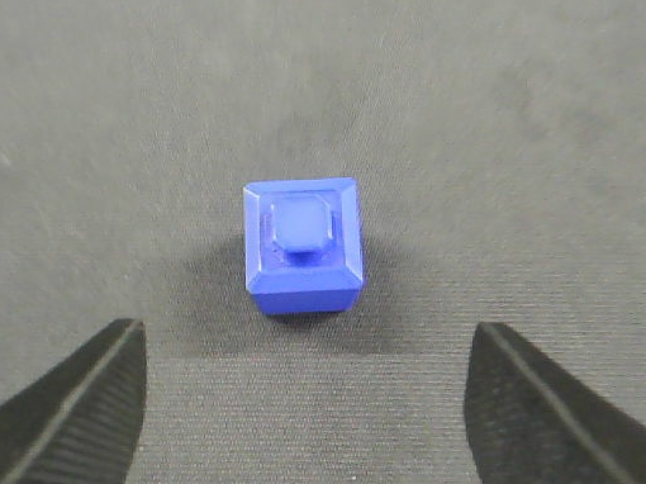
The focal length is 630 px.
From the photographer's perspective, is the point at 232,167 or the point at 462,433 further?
the point at 232,167

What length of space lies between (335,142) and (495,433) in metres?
0.247

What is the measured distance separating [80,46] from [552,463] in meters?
0.342

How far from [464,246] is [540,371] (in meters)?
0.230

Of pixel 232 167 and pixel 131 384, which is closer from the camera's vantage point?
pixel 131 384

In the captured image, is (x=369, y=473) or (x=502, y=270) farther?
(x=502, y=270)

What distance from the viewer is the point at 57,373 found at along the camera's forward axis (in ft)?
0.326

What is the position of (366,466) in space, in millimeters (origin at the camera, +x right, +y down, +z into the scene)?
(20, 104, 300)

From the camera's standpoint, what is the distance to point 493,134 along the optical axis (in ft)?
1.129

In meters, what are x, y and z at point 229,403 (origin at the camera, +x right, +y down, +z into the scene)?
(-0.045, 0.077, 0.304)

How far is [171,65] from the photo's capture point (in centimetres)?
34.9

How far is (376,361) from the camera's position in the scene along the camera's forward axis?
0.311 meters

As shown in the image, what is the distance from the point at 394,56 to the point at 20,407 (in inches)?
12.12

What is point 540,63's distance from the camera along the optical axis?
35.6cm

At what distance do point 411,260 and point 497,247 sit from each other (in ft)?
0.149

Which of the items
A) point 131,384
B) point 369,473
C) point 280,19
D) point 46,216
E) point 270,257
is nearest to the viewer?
point 131,384

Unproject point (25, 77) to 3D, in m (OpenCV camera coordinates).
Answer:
(-0.165, -0.091, 0.344)

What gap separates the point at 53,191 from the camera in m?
0.328

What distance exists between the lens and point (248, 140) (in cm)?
33.9

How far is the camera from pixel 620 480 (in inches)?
2.93

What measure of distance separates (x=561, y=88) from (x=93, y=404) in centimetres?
32.7

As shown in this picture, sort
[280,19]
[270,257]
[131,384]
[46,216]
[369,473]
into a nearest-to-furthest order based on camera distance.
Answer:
[131,384]
[270,257]
[369,473]
[46,216]
[280,19]

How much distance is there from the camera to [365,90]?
34.8cm
